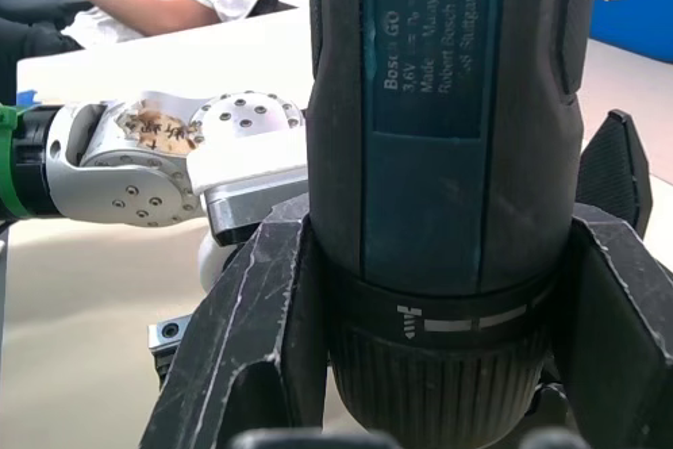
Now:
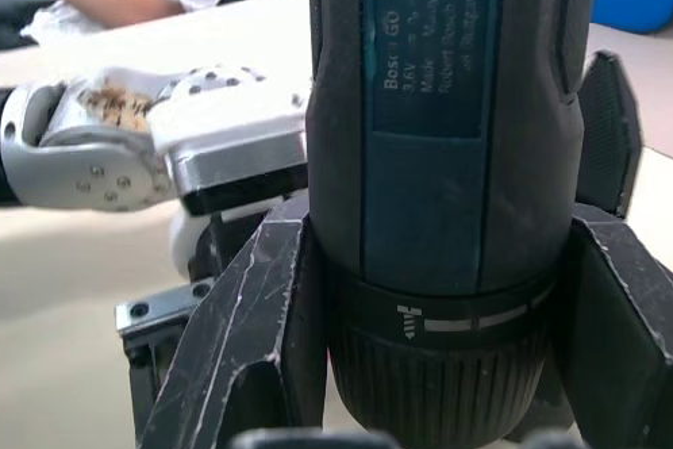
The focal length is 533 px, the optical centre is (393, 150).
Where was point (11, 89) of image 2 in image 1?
[57, 108]
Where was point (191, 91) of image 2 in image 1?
[221, 117]
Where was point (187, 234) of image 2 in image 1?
[214, 259]
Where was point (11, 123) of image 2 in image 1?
[56, 142]
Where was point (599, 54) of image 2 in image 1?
[613, 115]
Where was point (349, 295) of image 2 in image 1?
on the gripper
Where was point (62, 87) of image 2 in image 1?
[103, 106]
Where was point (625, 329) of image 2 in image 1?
on the gripper
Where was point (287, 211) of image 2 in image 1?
on the gripper
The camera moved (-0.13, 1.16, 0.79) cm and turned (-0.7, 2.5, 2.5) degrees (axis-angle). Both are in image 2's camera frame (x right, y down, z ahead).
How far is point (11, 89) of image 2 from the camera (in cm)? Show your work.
Match in image 1: (57, 108)
Lens distortion: small
Corrected for the turn = (57, 108) rotated by (0.7, -2.5, -2.5) degrees = (22, 116)
Shift in y = 116 - 89 = 27 px
Pixels from centre = 116 - 150 = -34 px
Depth = (focal length · move down - pixels from centre · move ahead) / shift = (533 · 1.16 - (-34) · 0.79) / 27 = (618.28 - (-26.86)) / 27 = 645.14 / 27 = 23.9 cm
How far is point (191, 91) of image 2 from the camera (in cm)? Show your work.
Match in image 1: (221, 117)
Lens distortion: small
Corrected for the turn = (221, 117) rotated by (0.7, -2.5, -2.5) degrees = (193, 118)
Shift in y = 118 - 91 = 27 px
Pixels from centre = 118 - 150 = -32 px
Depth = (focal length · move down - pixels from centre · move ahead) / shift = (533 · 1.16 - (-32) · 0.79) / 27 = (618.28 - (-25.28)) / 27 = 643.56 / 27 = 23.8 cm
